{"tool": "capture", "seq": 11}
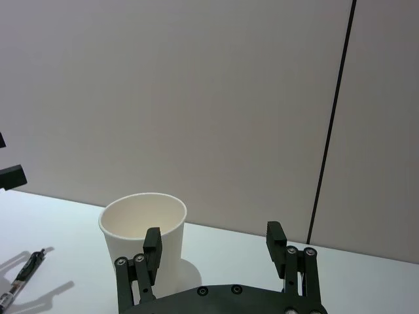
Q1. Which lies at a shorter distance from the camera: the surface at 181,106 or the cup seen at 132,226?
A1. The cup seen at 132,226.

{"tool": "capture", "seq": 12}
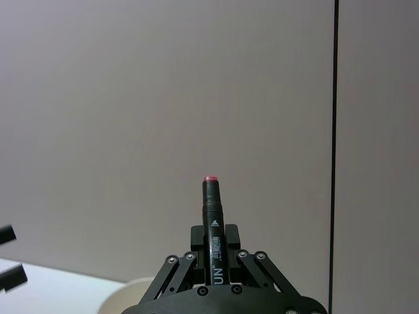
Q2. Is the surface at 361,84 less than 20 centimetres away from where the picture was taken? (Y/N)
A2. N.

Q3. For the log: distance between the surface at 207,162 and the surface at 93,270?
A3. 35.6 centimetres.

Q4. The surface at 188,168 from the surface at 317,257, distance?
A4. 21.7 centimetres.

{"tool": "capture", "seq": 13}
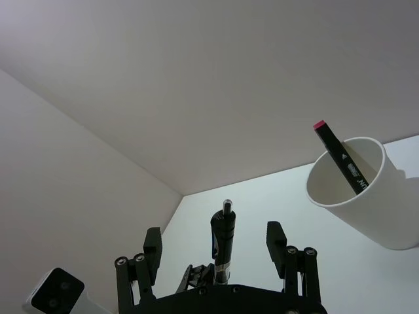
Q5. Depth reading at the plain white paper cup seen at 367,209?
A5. 25.1 centimetres.

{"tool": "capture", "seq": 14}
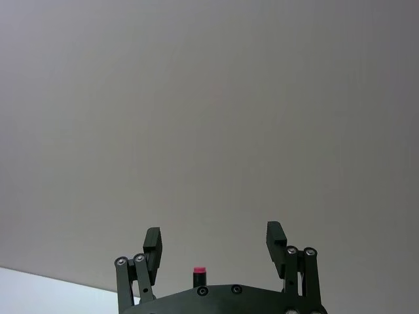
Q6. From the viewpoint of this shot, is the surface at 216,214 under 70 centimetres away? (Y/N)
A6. Y.

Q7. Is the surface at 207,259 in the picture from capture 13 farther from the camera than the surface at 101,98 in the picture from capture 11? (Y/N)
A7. Y.

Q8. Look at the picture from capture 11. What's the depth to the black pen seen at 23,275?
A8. 33.0 centimetres.

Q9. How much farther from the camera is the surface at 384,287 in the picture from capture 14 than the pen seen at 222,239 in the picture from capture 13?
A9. 10.8 centimetres.

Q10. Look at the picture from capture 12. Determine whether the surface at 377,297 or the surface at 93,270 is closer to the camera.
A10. The surface at 377,297.

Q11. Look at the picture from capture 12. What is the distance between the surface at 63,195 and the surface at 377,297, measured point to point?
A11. 53.5 centimetres.

